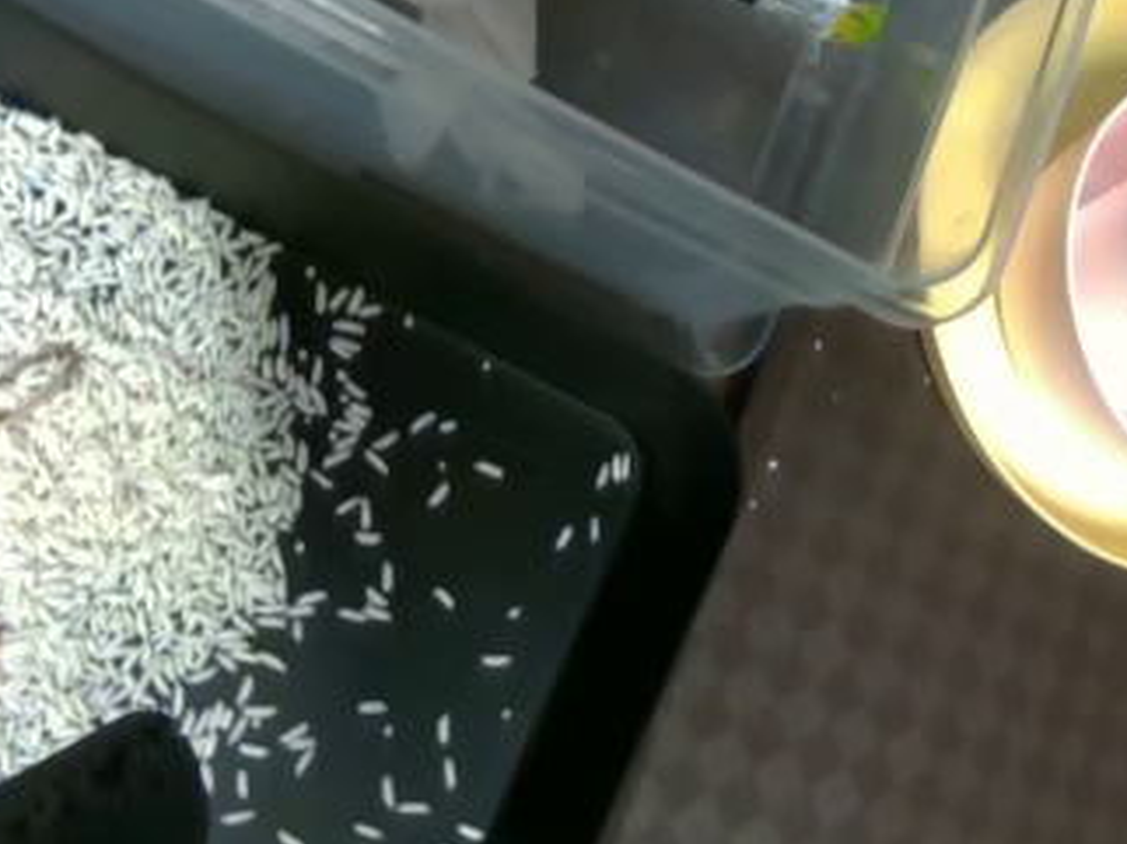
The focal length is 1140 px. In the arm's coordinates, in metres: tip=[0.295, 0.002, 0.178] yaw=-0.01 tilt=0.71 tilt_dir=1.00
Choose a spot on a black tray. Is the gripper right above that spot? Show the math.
Black tray: pixel (561, 400)
Where the gripper would land: (369, 606)
Offset right in the image ~ 0.044 m
Offset up in the image ~ 0.049 m
Image right, in the arm's axes = (cos(yaw), sin(yaw)) = (cos(-0.01), sin(-0.01)) = (1.000, -0.010)
Image up, in the arm's axes = (-sin(yaw), cos(yaw)) = (0.010, 1.000)
Move = offset right * image right + offset up * image up = 0.044 * (1.000, -0.010) + 0.049 * (0.010, 1.000) = (0.044, 0.049) m
Goal = tip + move = (0.295, 0.002) + (0.044, 0.049) = (0.339, 0.051) m
Distance to move = sqrt(0.044**2 + 0.049**2) = 0.066 m
Lined up (within 0.02 m)? 0.066 >= 0.02, so no
